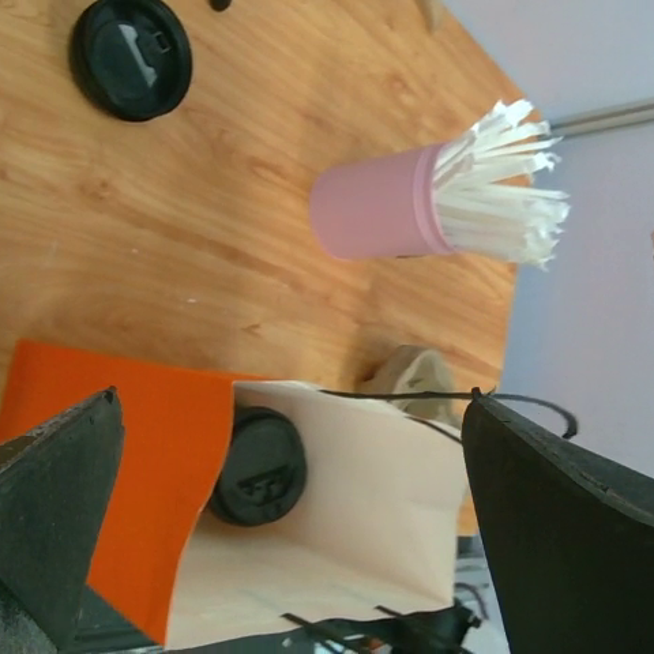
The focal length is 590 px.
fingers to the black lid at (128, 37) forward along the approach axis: 38.3 centimetres
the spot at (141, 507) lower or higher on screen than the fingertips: Lower
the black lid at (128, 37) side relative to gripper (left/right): Left
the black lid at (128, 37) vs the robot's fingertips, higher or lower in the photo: Higher
